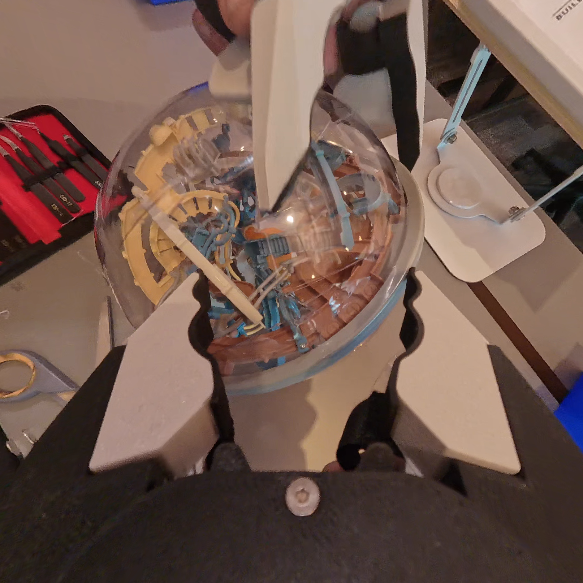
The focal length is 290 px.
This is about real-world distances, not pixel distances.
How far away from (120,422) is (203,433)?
0.059 feet

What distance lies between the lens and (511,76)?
1.490 meters

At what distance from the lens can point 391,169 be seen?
145mm

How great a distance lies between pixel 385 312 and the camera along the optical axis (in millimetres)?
147

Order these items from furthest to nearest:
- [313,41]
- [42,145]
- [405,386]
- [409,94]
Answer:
[42,145]
[409,94]
[313,41]
[405,386]

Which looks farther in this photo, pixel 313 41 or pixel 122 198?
pixel 122 198

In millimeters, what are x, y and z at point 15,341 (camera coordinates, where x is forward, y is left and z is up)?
(270, 241, -45)

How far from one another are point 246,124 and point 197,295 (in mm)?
88

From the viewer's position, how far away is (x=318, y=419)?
271 millimetres

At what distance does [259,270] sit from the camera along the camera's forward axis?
5.58 inches

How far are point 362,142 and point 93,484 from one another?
159mm

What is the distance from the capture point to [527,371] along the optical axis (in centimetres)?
30.3

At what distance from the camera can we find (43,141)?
33.7 cm

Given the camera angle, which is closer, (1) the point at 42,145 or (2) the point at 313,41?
(2) the point at 313,41

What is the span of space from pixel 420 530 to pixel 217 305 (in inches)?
4.51

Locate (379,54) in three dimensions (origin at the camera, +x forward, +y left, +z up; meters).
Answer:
(0.167, -0.052, 0.136)

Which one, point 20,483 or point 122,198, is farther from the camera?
point 122,198

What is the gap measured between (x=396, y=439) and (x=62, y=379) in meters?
0.287

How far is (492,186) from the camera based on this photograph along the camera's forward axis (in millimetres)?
382

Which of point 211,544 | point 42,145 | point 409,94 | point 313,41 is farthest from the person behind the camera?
point 42,145

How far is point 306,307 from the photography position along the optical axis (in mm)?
141

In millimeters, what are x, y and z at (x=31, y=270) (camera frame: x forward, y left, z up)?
(293, 247, 20)

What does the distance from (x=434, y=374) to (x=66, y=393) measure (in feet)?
0.976
